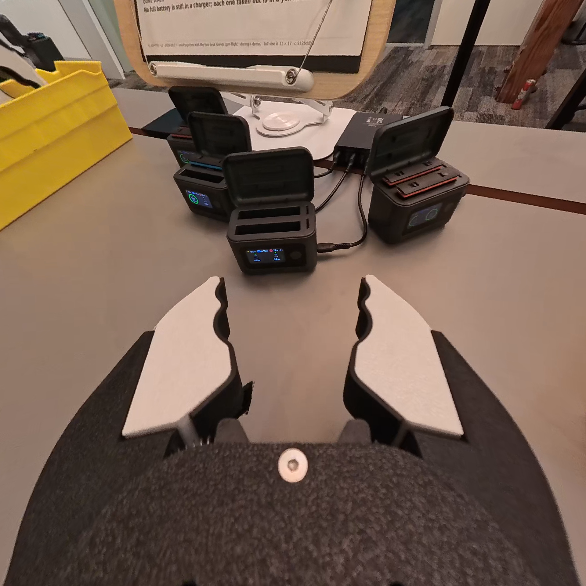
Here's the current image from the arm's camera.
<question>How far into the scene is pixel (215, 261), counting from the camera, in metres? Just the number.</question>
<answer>0.260</answer>
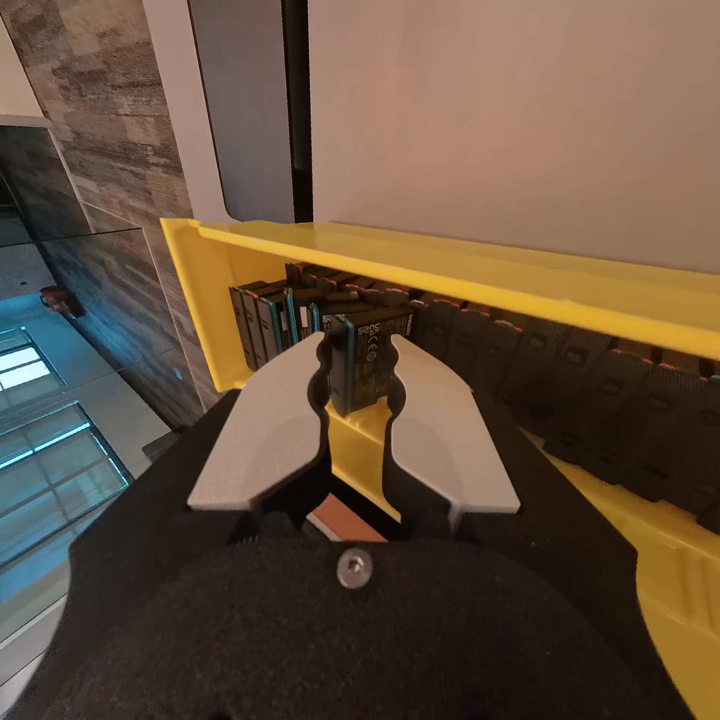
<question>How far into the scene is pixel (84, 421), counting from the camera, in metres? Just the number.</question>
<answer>4.518</answer>
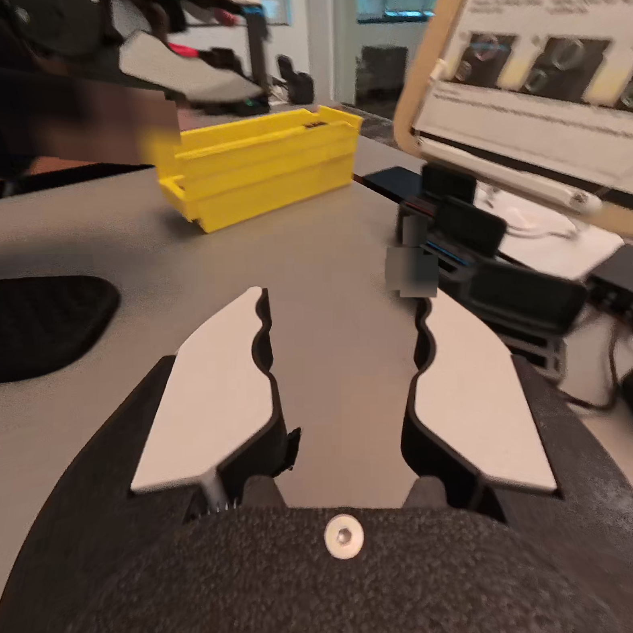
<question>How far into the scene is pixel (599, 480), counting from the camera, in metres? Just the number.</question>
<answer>0.057</answer>
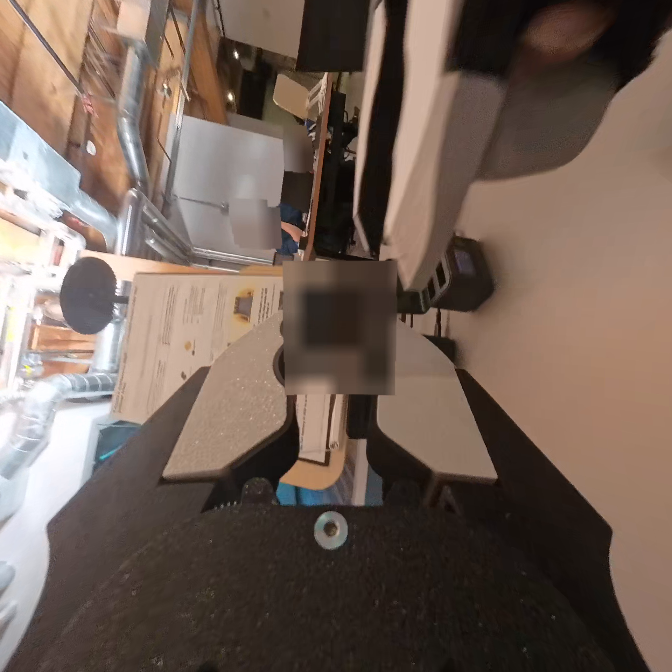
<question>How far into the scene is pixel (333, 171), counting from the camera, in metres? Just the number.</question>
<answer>1.867</answer>
